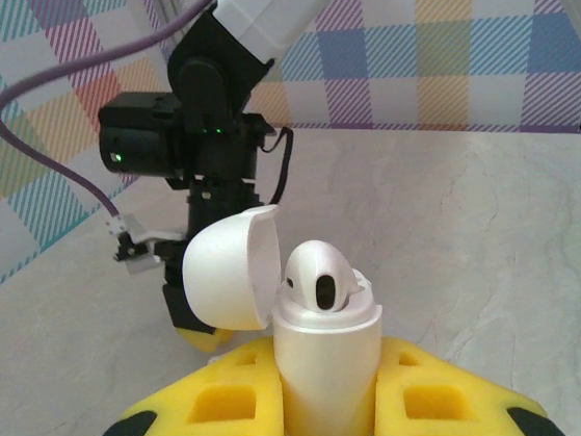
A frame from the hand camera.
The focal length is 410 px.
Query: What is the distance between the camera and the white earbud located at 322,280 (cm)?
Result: approximately 7.0 centimeters
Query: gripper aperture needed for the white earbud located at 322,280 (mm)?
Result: approximately 13 millimeters
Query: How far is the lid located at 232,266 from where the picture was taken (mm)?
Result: approximately 67 millimeters
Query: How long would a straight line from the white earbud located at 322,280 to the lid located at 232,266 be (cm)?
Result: approximately 1.5 centimeters
